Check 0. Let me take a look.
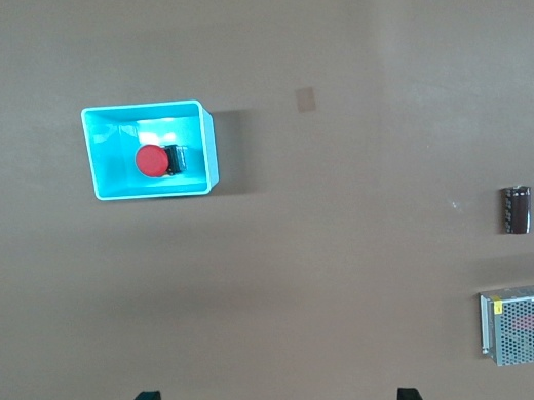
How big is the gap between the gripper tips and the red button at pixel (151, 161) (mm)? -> I'd put it at 384 mm.
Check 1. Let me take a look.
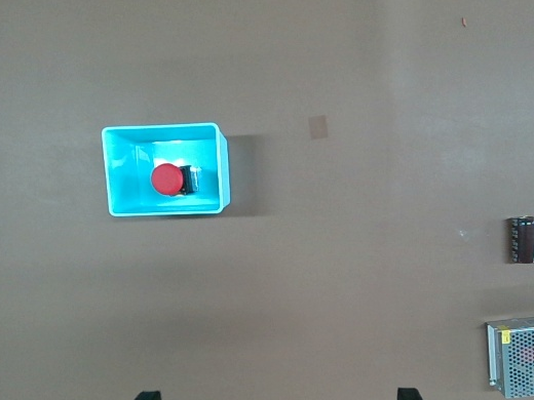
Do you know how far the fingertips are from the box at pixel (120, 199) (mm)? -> The gap is 436 mm.
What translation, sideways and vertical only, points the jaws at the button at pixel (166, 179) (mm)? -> Jog 159 mm left and 117 mm up.
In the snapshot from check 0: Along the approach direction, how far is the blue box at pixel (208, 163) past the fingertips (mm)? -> I'd say 328 mm.
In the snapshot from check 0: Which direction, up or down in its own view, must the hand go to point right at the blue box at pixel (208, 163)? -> Go up.
